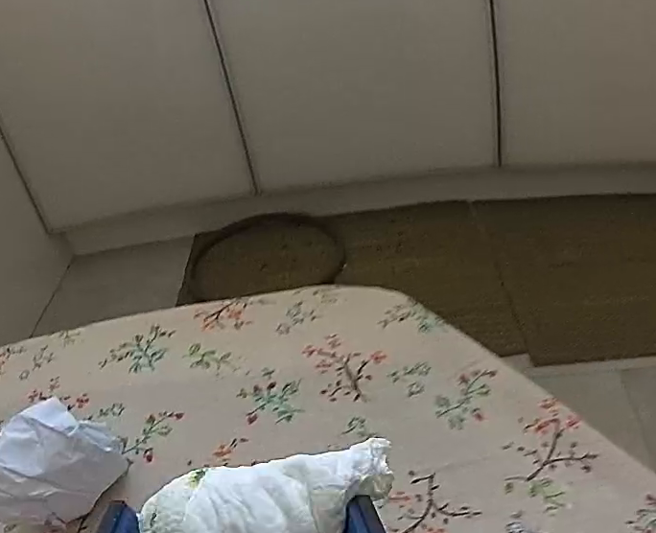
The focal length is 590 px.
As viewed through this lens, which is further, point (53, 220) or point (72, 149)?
point (53, 220)

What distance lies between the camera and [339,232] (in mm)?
991

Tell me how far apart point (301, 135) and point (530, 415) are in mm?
665

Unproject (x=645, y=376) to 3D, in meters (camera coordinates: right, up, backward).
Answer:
(0.408, -0.119, -0.666)

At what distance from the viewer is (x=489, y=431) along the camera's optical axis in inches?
13.03

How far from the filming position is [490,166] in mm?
945

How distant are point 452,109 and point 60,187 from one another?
0.662 metres

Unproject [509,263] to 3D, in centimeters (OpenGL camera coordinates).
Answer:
(27.7, 1.2, -87.6)

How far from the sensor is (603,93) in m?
0.856

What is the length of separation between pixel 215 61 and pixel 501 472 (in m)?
0.721

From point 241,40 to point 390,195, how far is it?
14.07 inches

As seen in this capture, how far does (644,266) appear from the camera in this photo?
833 millimetres

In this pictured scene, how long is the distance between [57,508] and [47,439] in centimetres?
3.9

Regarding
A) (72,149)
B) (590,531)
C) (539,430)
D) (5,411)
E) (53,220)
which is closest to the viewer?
(590,531)

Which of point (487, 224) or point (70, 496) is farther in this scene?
point (487, 224)

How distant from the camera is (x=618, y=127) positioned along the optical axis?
890 millimetres

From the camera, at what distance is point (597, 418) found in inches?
24.74

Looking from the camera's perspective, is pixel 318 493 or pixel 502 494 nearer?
pixel 318 493

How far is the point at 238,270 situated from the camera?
94.6 centimetres

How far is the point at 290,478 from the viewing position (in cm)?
11.4

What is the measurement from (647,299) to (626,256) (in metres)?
0.104

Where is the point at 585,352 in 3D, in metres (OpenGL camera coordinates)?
(0.337, -0.098, -0.712)

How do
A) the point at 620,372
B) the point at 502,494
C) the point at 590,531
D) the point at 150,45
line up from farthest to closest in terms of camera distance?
the point at 150,45
the point at 620,372
the point at 502,494
the point at 590,531
